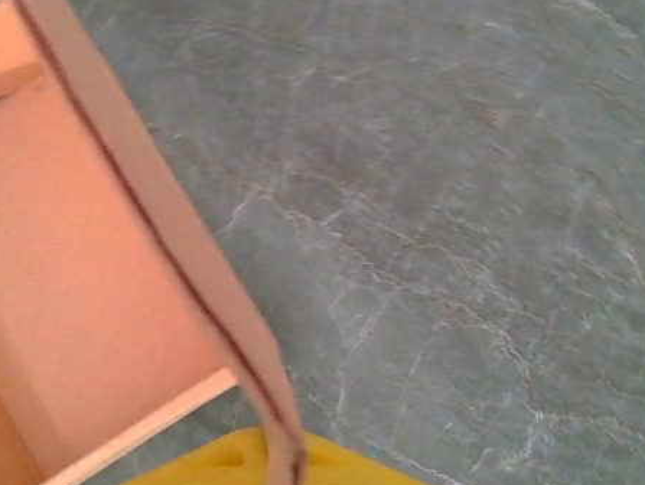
Prompt: depth of the tray at [55, 293]
Measure in cm.
Response: 20.8

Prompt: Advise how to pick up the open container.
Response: Grip one of its thin upright walls with a finger on each side, and keep it level as you lift.

Prompt: Of the spot at [254, 124] and the spot at [64, 466], which is a longer way from the camera?
Response: spot at [254, 124]

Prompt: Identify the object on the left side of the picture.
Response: It looks like an orange-pink open box or tray, only partly in view.

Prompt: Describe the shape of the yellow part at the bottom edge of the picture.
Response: The visible portion is a broad, blunt-topped wedge with sides sloping down to the left and right.

Prompt: Camera distance of the spot at [585, 391] (cm)?
Response: 23.5

